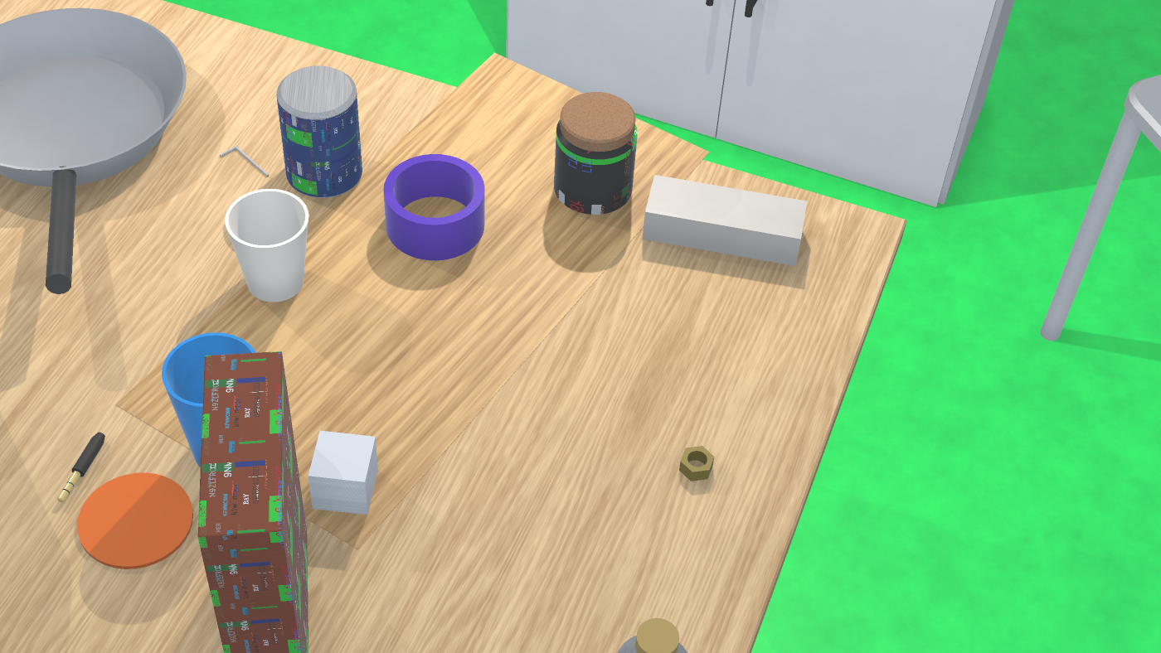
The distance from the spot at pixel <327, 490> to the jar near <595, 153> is 0.4 metres.
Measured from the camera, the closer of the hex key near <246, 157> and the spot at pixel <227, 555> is the spot at pixel <227, 555>.
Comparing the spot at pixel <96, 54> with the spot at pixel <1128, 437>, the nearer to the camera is the spot at pixel <96, 54>.
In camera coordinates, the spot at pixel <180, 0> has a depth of 2.9 metres.
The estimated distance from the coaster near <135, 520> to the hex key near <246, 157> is 0.4 metres.
